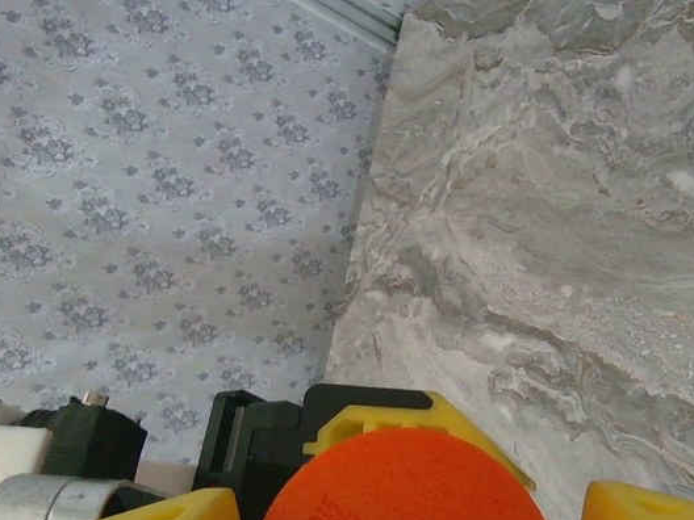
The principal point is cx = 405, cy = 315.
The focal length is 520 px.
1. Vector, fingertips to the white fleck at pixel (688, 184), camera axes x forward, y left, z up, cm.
(25.3, -19.1, 12.5)
